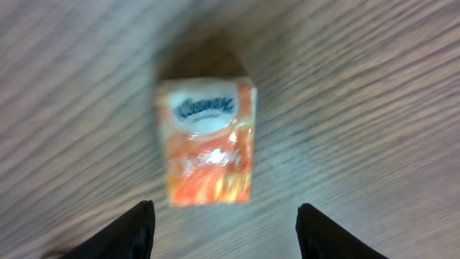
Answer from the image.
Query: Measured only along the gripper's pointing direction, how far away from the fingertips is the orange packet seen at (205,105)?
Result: Around 0.037 m
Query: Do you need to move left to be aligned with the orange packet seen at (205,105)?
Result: Yep
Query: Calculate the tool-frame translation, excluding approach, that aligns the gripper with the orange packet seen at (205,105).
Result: Left 0.011 m, up 0.034 m
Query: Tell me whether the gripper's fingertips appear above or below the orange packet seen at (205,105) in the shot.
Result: Below
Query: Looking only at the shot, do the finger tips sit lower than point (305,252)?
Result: Nope
